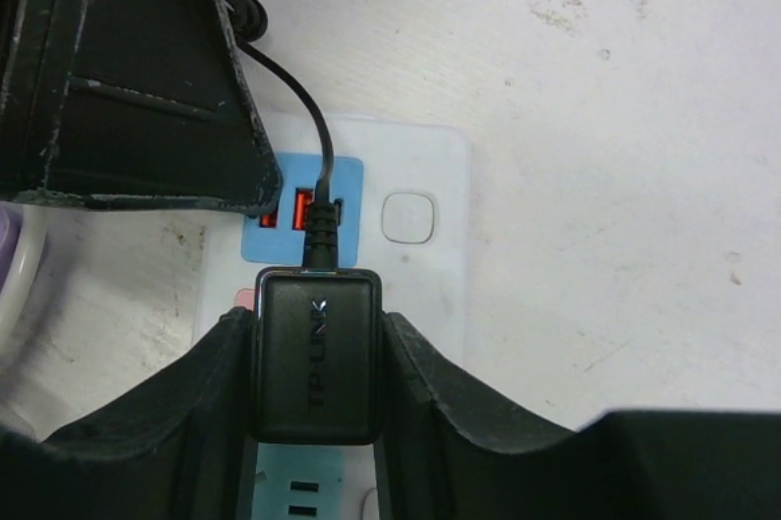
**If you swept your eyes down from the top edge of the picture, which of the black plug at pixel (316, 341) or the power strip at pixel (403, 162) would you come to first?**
The power strip

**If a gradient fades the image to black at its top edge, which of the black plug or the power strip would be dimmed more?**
The power strip

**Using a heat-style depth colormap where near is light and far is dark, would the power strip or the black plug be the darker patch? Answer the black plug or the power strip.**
The power strip

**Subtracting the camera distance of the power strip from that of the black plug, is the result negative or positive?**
Negative

